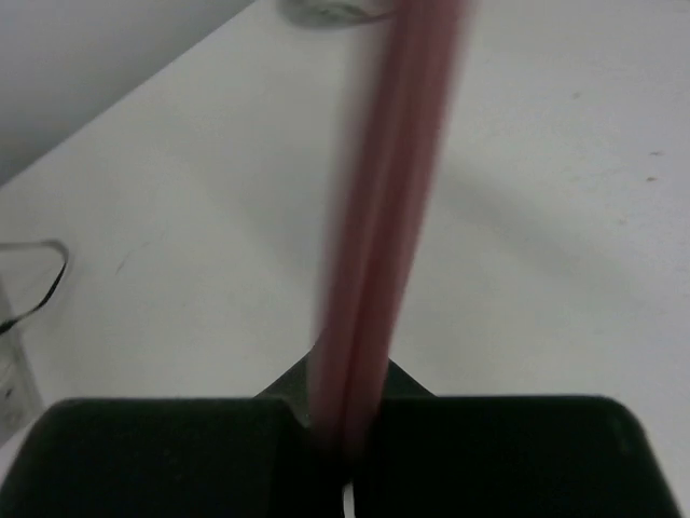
Prompt: Estimate the camera's range to the spot at pixel (622, 312). Report lengths in centimetres. Reply in plain English.
Response: Along the camera's viewing axis, the spot at pixel (622, 312) is 28 cm out.

Prompt: Distance between the spot at pixel (163, 318) and the spot at pixel (234, 486) please
Report lengths in centimetres. Reply in plain English.
Response: The distance of the spot at pixel (163, 318) from the spot at pixel (234, 486) is about 38 cm.

Prompt: Depth reading at the spot at pixel (234, 486) in centimetres? Reply in plain English.
Response: The distance from the camera to the spot at pixel (234, 486) is 3 cm.

